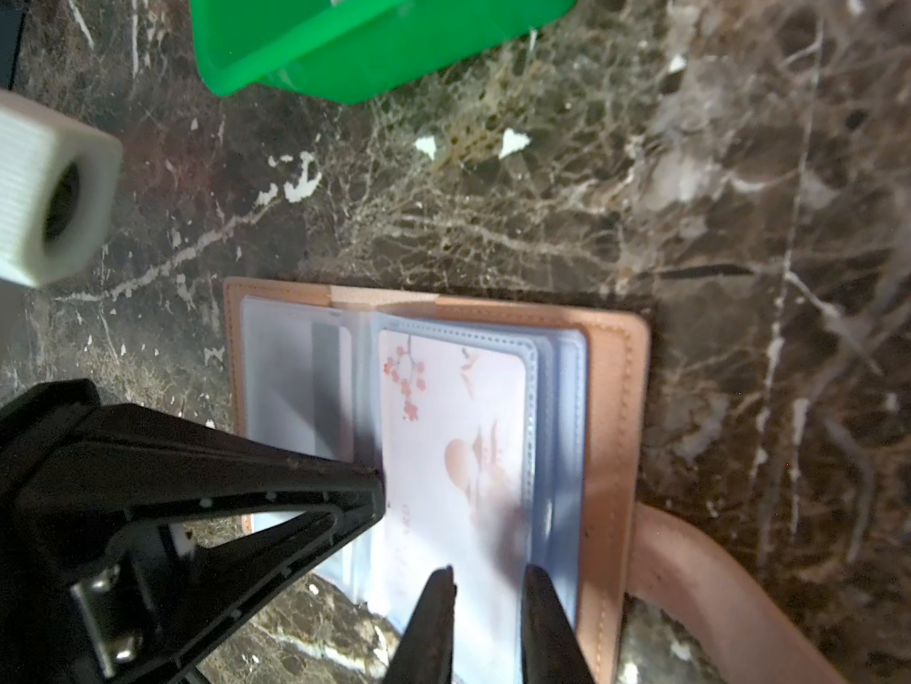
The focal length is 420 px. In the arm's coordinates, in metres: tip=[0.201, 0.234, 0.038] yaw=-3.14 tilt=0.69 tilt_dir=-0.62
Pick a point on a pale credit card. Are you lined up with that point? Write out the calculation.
Pale credit card: at (452, 427)
Spot straight below the gripper: (511, 559)
Gap right in the picture ≈ -0.018 m
Gap up in the picture ≈ 0.029 m
Picture right, in the arm's axes = (cos(yaw), sin(yaw)) = (cos(-3.14), sin(-3.14)) = (-1.000, -0.002)
Picture up, in the arm's axes = (-sin(yaw), cos(yaw)) = (0.002, -1.000)
Move = gap right × picture right + gap up × picture up = -0.018 × (-1.000, -0.002) + 0.029 × (0.002, -1.000) = (0.018, -0.029) m
Target = tip + move = (0.201, 0.234) + (0.018, -0.029) = (0.219, 0.205) m
Length of the move = √(0.018² + (-0.029)²) = 0.034 m
Lined up (within 0.02 m)? 0.034 ≥ 0.02, so no
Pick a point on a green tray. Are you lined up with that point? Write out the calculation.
Green tray: at (289, 42)
Spot straight below the gripper: (511, 559)
Gap right in the picture ≈ -0.034 m
Gap up in the picture ≈ 0.110 m
Picture right, in the arm's axes = (cos(yaw), sin(yaw)) = (cos(-3.14), sin(-3.14)) = (-1.000, -0.002)
Picture up, in the arm's axes = (-sin(yaw), cos(yaw)) = (0.002, -1.000)
Move = gap right × picture right + gap up × picture up = -0.034 × (-1.000, -0.002) + 0.110 × (0.002, -1.000) = (0.034, -0.110) m
Target = tip + move = (0.201, 0.234) + (0.034, -0.110) = (0.235, 0.124) m
Length of the move = √(0.034² + (-0.110)²) = 0.115 m
Lined up (within 0.02 m)? 0.115 ≥ 0.02, so no
